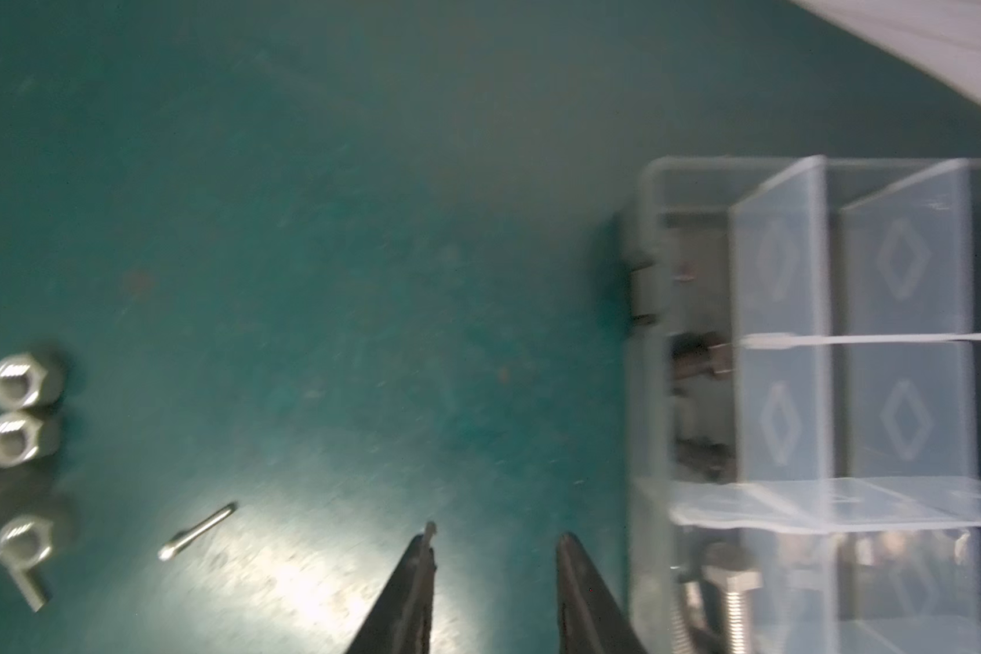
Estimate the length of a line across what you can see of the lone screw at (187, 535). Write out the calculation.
Physical size ≈ 4.7 cm
Edges: (158, 558), (234, 501)
Size in the image = √((234 − 158)² + (558 − 501)²) = 95 px
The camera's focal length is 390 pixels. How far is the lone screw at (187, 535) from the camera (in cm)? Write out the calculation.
Distance = focal length × physical size ÷ size in the image = 390 × 4.7 ÷ 95 = 19.3 cm
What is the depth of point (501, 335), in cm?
21.7
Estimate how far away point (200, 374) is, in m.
0.208
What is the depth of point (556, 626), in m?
0.211
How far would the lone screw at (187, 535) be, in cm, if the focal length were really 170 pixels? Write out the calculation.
Distance = focal length × physical size ÷ size in the image = 170 × 4.7 ÷ 95 = 8.4 cm
